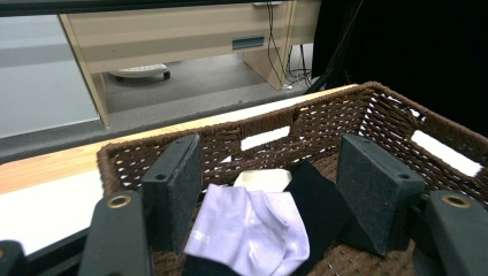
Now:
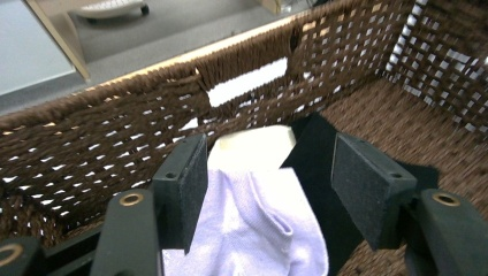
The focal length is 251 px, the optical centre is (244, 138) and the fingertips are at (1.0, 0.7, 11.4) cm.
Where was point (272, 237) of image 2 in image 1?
[276, 228]
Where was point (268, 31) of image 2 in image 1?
[280, 109]
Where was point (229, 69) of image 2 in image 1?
[256, 128]
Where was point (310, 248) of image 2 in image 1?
[298, 242]
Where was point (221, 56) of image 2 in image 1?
[253, 120]
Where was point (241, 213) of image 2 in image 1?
[256, 214]
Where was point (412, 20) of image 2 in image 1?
[369, 111]
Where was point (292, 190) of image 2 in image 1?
[289, 203]
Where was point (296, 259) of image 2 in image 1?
[289, 248]
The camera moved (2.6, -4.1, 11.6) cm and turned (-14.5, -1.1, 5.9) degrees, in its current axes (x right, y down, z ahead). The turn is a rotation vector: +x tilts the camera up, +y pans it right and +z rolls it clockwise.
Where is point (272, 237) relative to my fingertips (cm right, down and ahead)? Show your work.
Same point in image 1: (276, 228)
Lens distortion: small
Without the rotation = (276, 228) rotated by (14.5, 1.1, -5.9) degrees = (285, 157)
Shift in y = 157 − 237 = -80 px
Pixels from centre = 157 − 138 = 19 px
Depth = (focal length × move down − pixels from centre × move ahead) ÷ shift = (251 × (-4.1) − 19 × 11.6) ÷ (-80) = (-1029.1 − 220.4) ÷ (-80) = -1249.5 ÷ (-80) = 15.6 cm
Right of the camera = (x − centre x) × depth ÷ focal length = (272 − 244) × 15.6 ÷ 251 = 1.7 cm
Down from the camera = (y − centre y) × depth ÷ focal length = (237 − 138) × 15.6 ÷ 251 = 6.2 cm
From the fingertips = (right, down, depth) − fingertips = (1.7, 6.2, 15.6) − (1.0, 0.7, 11.4) = (0.7, 5.5, 4.2) cm
Between the fingers? no
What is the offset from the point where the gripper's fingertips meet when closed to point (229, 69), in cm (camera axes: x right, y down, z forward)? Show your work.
Same point in image 1: (256, 128)
Lens distortion: small
Without the rotation = (256, 128) rotated by (14.5, 1.1, -5.9) degrees = (257, 61)
Shift in x = 257 − 229 = 28 px
Pixels from centre = 257 − 244 = 13 px
Depth = (focal length × move right − pixels from centre × move ahead) ÷ shift = (251 × 2.6 − 13 × 11.6) ÷ 28 = (652.6 − 150.8) ÷ 28 = 501.8 ÷ 28 = 17.9 cm
Right of the camera = (x − centre x) × depth ÷ focal length = (229 − 244) × 17.9 ÷ 251 = -1.1 cm
Down from the camera = (y − centre y) × depth ÷ focal length = (69 − 138) × 17.9 ÷ 251 = -4.9 cm
From the fingertips = (right, down, depth) − fingertips = (-1.1, -4.9, 17.9) − (1.0, 0.7, 11.4) = (-2.1, -5.6, 6.5) cm
Between the fingers? no
